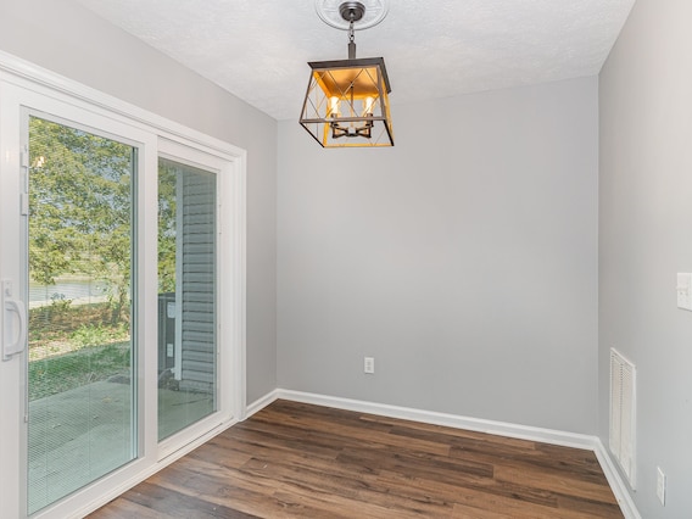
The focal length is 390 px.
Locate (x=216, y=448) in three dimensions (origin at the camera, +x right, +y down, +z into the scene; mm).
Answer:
(-891, 1305, 2704)

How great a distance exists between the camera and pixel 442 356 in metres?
3.00

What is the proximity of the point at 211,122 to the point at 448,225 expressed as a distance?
6.25 feet

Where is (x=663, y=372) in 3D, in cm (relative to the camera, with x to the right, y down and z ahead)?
(129, 46, 154)

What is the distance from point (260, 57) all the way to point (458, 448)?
2897 mm

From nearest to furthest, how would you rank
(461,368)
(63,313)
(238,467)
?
(63,313) < (238,467) < (461,368)

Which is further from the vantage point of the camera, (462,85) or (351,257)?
(351,257)

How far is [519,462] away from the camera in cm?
247

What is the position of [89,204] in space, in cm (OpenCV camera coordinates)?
(-134, -29, 207)

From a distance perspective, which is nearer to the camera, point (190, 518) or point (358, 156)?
point (190, 518)

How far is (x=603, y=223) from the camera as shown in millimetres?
2448

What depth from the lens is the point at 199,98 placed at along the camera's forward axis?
2.70 metres

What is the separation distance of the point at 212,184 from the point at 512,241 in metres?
2.27

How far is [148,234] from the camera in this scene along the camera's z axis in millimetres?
2374

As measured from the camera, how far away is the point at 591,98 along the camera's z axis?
2585mm

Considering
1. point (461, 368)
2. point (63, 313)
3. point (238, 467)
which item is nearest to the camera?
point (63, 313)

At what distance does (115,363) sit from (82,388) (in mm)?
200

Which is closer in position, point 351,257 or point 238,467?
point 238,467

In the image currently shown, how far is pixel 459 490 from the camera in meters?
2.19

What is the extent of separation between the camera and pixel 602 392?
2517 millimetres

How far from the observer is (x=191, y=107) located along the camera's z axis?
2.64m

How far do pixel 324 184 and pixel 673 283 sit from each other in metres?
2.52

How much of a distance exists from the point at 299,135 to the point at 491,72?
5.47 ft
